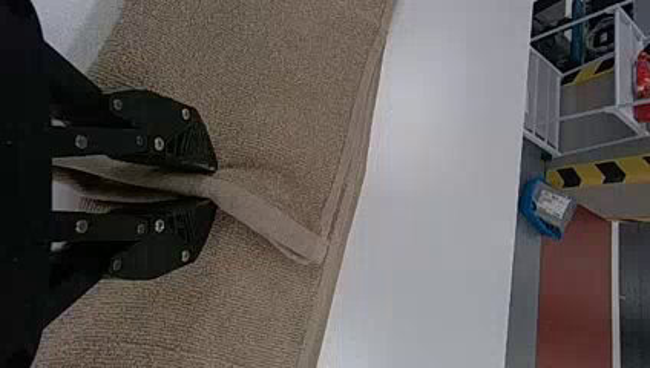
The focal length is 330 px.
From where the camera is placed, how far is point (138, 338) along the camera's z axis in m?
0.18

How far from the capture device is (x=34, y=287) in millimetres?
102

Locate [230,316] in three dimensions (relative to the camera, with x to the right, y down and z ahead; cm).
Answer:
(-6.1, 8.3, 20.5)

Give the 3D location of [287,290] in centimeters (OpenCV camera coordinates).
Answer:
(-2.9, 7.3, 22.6)

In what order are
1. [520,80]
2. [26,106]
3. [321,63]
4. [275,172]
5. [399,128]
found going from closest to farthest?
[26,106], [275,172], [321,63], [399,128], [520,80]

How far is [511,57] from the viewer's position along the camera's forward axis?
41.7cm

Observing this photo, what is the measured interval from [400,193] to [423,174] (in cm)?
3.6

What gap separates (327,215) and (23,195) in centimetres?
16.5

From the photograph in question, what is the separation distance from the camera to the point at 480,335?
32.4 centimetres

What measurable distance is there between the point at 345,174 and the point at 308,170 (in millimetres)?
31

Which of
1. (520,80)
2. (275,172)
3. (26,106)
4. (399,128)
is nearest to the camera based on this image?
(26,106)

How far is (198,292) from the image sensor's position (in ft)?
0.65

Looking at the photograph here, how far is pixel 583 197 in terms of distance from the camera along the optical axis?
196.2 cm

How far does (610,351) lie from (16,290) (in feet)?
9.39

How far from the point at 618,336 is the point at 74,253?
2958mm

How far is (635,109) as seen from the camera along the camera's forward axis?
146.6cm

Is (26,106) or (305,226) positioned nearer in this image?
(26,106)

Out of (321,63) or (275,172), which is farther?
(321,63)

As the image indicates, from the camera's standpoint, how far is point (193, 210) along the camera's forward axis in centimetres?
17.1

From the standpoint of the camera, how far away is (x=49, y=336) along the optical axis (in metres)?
0.17

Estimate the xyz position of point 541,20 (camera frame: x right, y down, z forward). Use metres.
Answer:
(1.343, -1.026, 2.089)

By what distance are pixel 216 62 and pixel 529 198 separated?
1883 mm

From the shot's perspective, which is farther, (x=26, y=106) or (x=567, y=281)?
(x=567, y=281)
